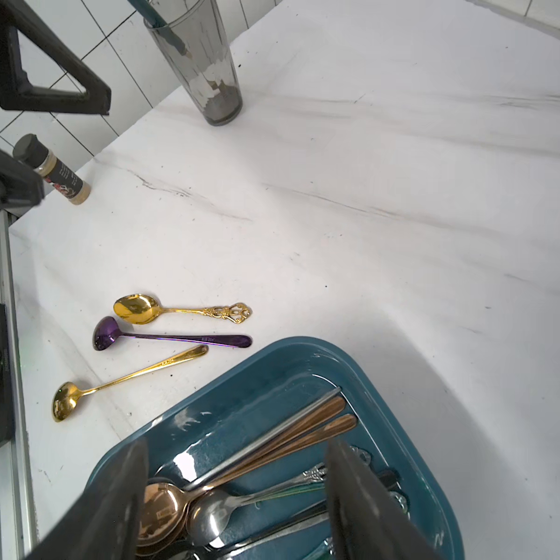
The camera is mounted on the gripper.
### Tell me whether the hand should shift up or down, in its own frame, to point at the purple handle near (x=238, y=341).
Down.

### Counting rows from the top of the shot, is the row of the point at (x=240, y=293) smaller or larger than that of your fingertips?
Smaller.

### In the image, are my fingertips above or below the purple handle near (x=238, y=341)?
Below.

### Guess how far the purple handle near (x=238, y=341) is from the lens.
31.5 cm.

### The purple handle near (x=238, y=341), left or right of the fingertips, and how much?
Right by 0.3 cm.

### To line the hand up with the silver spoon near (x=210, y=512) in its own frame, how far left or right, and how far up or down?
Left by 2.0 cm / down by 18.1 cm.

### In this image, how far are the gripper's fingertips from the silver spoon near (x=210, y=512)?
20.1 cm.

